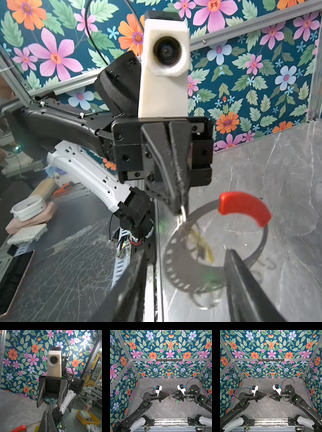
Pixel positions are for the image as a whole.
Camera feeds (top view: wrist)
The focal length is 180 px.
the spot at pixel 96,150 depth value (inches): 12.3
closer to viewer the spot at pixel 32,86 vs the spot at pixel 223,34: spot at pixel 223,34
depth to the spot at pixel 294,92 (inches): 26.6
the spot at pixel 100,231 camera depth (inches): 24.6
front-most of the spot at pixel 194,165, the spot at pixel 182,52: spot at pixel 182,52
